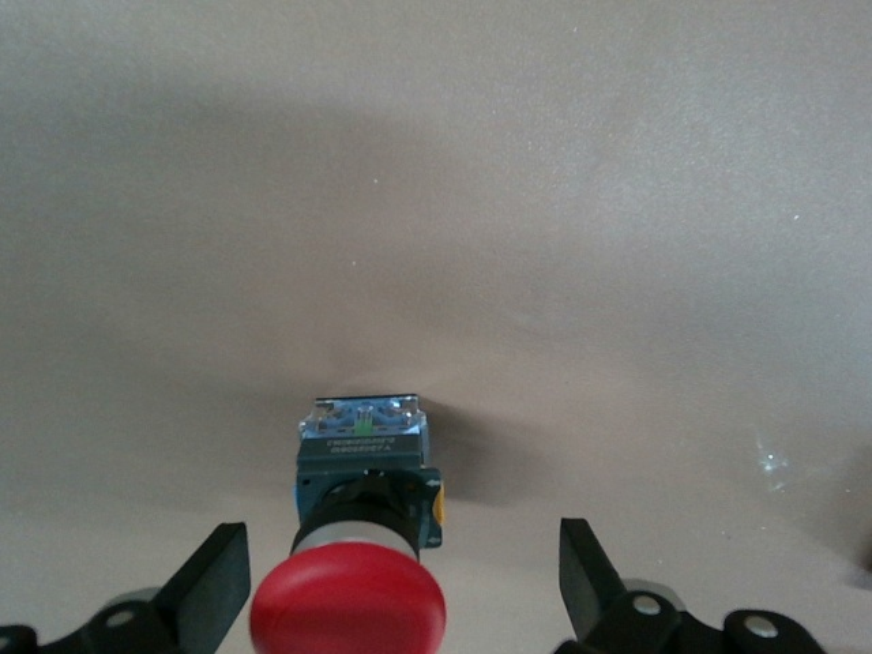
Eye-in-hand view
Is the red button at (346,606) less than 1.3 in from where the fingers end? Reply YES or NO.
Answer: NO.
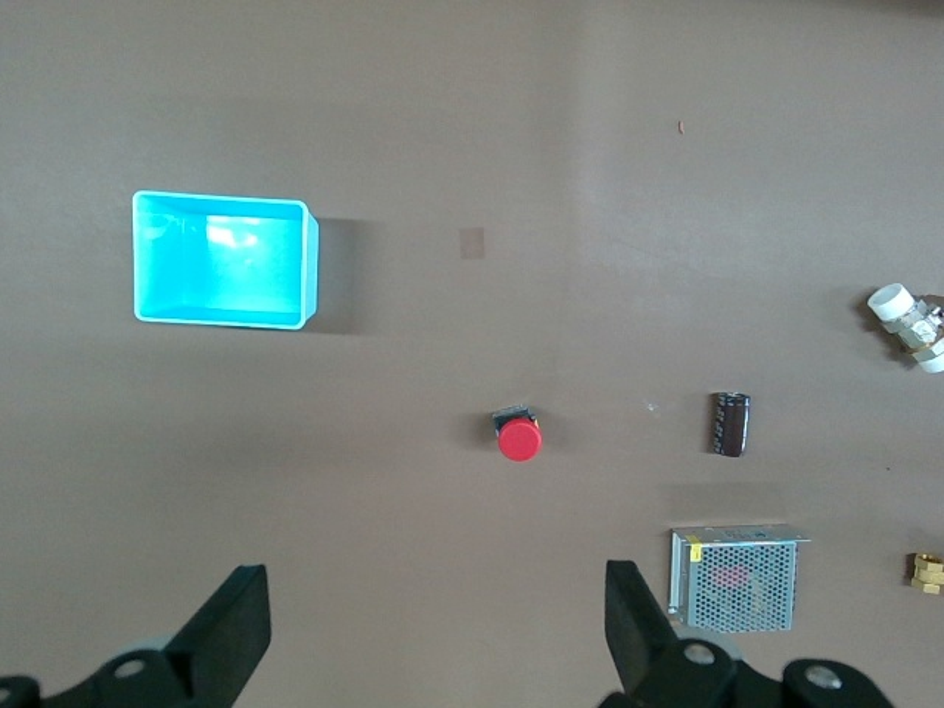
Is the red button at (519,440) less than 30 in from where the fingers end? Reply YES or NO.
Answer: YES.
